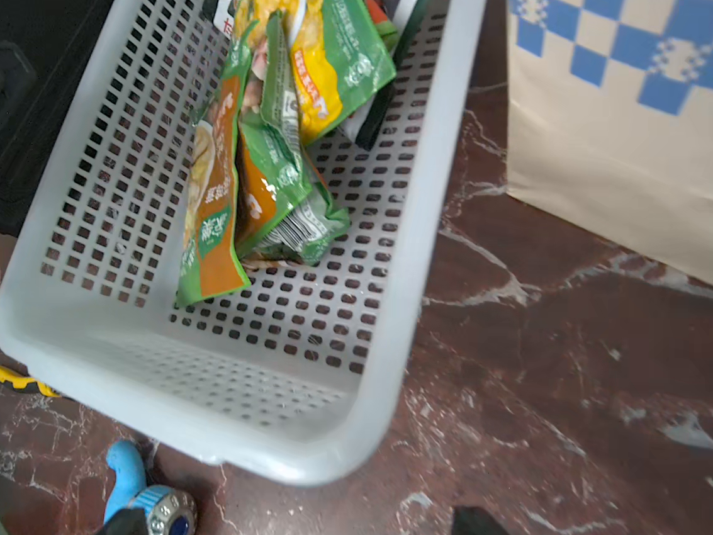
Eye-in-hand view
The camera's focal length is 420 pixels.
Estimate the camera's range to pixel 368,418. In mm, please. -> 145
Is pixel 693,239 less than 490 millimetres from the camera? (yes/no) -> yes
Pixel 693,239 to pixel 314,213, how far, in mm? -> 167
